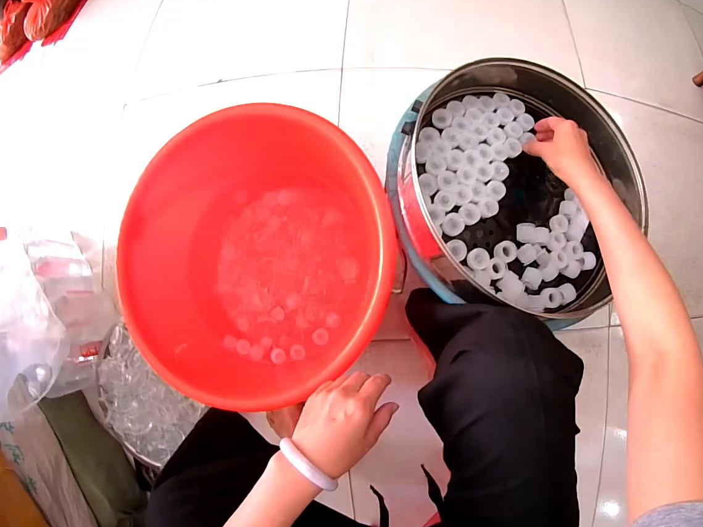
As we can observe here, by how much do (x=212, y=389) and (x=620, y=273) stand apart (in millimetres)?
483

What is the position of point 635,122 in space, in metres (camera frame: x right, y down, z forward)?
(0.685, -0.382, 0.706)

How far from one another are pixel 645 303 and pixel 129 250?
570 mm

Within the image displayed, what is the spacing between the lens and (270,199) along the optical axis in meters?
0.583

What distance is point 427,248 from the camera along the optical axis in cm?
39.2

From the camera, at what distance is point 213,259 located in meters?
0.630

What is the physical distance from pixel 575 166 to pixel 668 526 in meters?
0.353

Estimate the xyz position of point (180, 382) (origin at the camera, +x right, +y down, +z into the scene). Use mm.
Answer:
(-214, 136, 411)

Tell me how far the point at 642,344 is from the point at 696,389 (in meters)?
0.069

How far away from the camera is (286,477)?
271 mm

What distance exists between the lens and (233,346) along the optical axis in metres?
0.564

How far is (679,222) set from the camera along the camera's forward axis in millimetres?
681

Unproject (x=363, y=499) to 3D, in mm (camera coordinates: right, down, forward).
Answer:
(3, 496, 693)

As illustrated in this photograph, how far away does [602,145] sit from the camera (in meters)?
0.431

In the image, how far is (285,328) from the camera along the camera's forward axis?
635 millimetres

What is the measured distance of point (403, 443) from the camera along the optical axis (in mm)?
679
